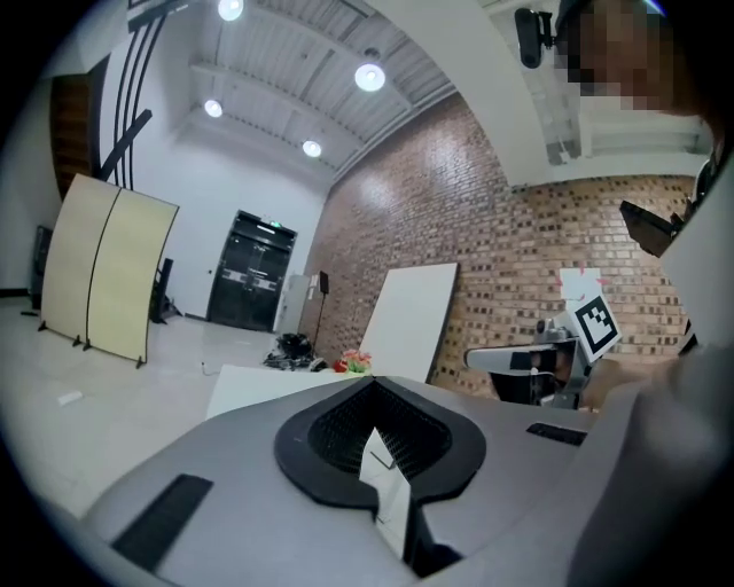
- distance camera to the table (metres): 0.6
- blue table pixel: not in this picture
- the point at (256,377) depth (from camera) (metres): 0.7
